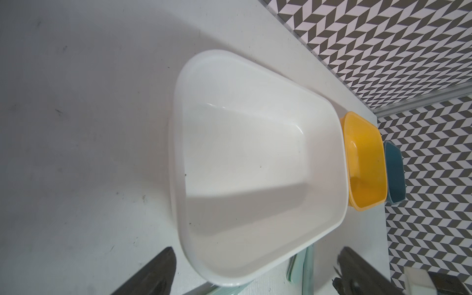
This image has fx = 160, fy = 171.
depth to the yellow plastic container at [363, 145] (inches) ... 17.5
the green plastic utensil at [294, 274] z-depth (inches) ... 10.0
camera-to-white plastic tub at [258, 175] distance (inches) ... 9.1
